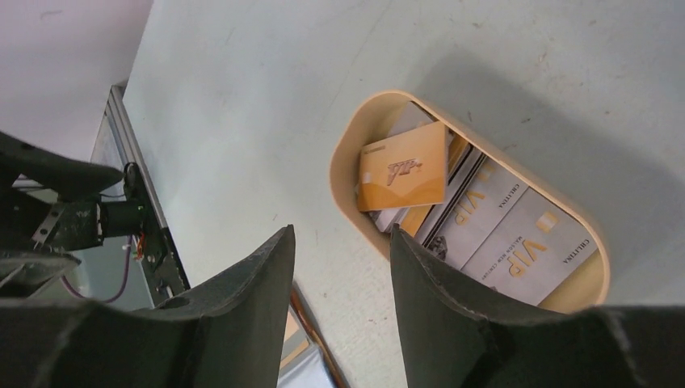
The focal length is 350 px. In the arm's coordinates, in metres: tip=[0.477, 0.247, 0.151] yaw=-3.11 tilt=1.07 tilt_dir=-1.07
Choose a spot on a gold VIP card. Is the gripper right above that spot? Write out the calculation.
Gold VIP card: at (403, 161)
Going straight down, the gripper lands at: (451, 219)
Error right in the image ≈ -0.029 m
Error up in the image ≈ 0.041 m
Image right, in the arm's axes = (cos(yaw), sin(yaw)) = (cos(-3.11), sin(-3.11)) = (-1.000, -0.032)
Image up, in the arm's axes = (-sin(yaw), cos(yaw)) = (0.032, -1.000)
Move = error right × image right + error up × image up = -0.029 × (-1.000, -0.032) + 0.041 × (0.032, -1.000) = (0.030, -0.040) m
Goal = tip + move = (0.477, 0.247) + (0.030, -0.040) = (0.507, 0.207) m
Length of the move = √(0.030² + (-0.040)²) = 0.050 m
Lined up (within 0.02 m)? 0.050 ≥ 0.02, so no
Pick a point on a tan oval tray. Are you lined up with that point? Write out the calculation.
Tan oval tray: at (581, 290)
Going straight down, the gripper lands at: (451, 219)
Error right in the image ≈ 0.075 m
Error up in the image ≈ -0.036 m
Image right, in the arm's axes = (cos(yaw), sin(yaw)) = (cos(-3.11), sin(-3.11)) = (-1.000, -0.032)
Image up, in the arm's axes = (-sin(yaw), cos(yaw)) = (0.032, -1.000)
Move = error right × image right + error up × image up = 0.075 × (-1.000, -0.032) + (-0.036) × (0.032, -1.000) = (-0.076, 0.034) m
Goal = tip + move = (0.477, 0.247) + (-0.076, 0.034) = (0.401, 0.281) m
Length of the move = √((-0.076)² + 0.034²) = 0.083 m
Lined up (within 0.02 m)? 0.083 ≥ 0.02, so no
